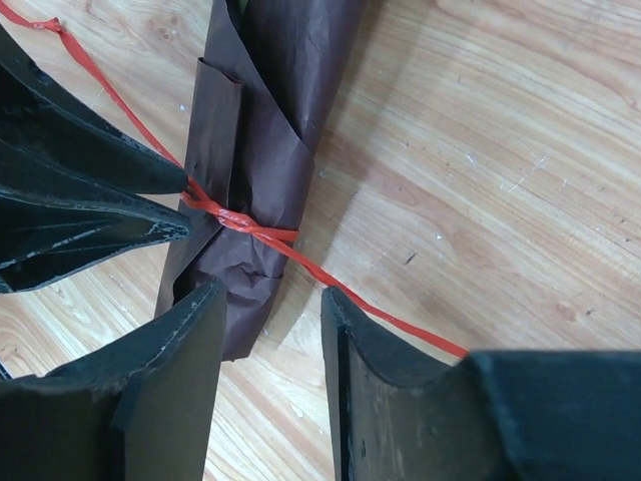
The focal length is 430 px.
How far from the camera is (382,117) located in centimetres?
22.6

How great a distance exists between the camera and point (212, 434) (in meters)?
0.249

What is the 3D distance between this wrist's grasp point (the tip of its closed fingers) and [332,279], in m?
0.064

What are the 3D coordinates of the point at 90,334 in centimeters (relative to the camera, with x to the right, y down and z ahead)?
(-15.6, 6.3, 27.9)

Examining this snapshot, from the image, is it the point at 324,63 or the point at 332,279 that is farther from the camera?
the point at 332,279

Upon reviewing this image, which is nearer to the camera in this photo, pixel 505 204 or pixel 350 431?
pixel 350 431

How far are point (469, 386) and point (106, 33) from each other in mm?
335

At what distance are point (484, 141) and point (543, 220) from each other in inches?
1.80

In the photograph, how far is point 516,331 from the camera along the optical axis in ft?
0.671

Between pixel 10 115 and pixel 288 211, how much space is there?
115 millimetres

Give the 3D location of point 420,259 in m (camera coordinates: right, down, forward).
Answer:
(0.049, 0.009, 0.218)

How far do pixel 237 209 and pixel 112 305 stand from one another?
13.5cm

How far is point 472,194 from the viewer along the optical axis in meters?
0.212

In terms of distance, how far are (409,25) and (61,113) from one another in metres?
0.171

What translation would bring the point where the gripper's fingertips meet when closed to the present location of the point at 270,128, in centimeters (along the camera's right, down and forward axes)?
(-0.5, -6.6, 4.0)

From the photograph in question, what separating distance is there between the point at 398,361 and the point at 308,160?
5.04 inches

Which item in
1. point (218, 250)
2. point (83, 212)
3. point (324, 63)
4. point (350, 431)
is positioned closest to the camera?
point (350, 431)

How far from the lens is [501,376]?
0.113ft

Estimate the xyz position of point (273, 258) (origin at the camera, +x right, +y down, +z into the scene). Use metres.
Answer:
(-0.023, 0.008, 0.205)

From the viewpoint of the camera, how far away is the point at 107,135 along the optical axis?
0.170 m

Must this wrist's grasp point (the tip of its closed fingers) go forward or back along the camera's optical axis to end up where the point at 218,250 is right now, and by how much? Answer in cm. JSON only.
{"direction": "forward", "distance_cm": 5.9}

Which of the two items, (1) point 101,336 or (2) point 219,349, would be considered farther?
(1) point 101,336

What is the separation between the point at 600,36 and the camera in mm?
199

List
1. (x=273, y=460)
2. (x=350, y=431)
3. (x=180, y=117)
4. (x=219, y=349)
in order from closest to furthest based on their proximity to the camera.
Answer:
(x=350, y=431), (x=219, y=349), (x=273, y=460), (x=180, y=117)

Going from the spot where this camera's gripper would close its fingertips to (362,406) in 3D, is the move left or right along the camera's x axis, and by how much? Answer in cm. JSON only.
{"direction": "right", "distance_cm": 2.3}

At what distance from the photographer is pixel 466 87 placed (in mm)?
214

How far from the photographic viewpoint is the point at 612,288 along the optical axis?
19.4 cm
